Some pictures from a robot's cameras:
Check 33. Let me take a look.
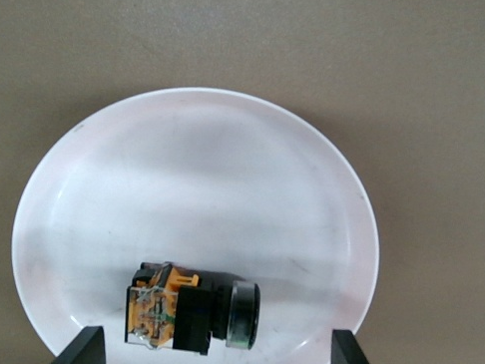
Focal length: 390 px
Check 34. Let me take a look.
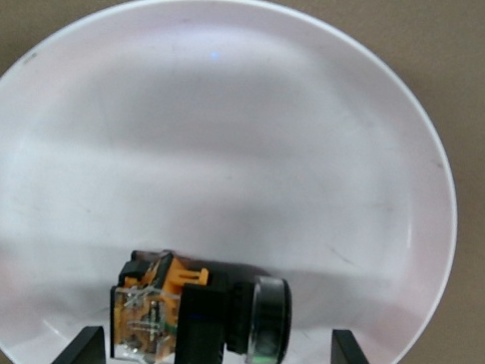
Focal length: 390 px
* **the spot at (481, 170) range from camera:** 15 cm
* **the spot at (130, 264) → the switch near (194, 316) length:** 3 cm
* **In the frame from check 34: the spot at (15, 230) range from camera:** 15 cm
